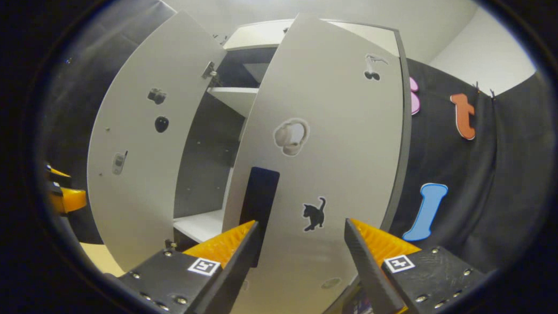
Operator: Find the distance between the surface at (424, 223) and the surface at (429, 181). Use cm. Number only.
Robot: 20
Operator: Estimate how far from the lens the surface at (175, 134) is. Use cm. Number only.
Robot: 36
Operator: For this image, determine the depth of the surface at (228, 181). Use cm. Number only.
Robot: 65
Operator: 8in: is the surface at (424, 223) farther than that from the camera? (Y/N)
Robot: Y.
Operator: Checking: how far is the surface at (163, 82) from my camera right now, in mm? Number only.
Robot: 274
